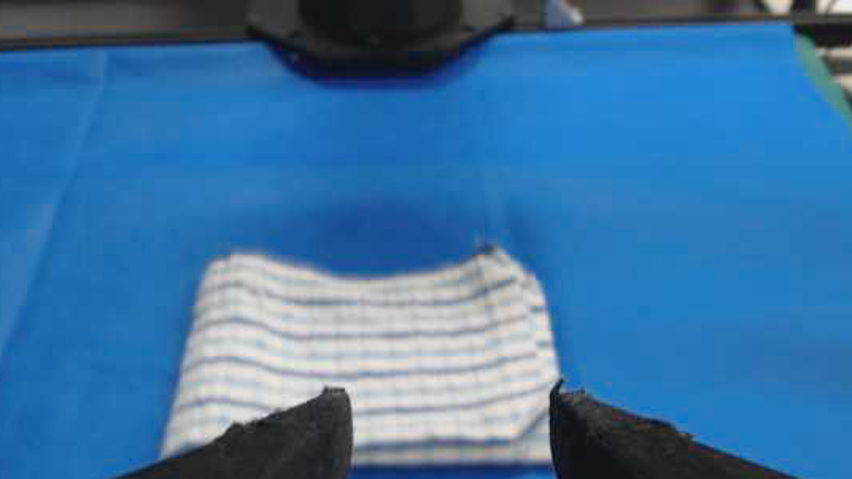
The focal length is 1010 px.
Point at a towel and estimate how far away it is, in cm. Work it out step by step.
Pixel: (442, 357)
Opposite edges: (185, 355), (555, 355)
Span in pixels = 555 - 185 = 370 px
Actual span ≈ 18.2 cm
Distance = focal length · actual span / span in pixels = 1010 · 18.2 / 370 = 49.7 cm
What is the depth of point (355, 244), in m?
0.589
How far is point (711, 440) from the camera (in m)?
0.467
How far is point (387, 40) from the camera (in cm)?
75.5
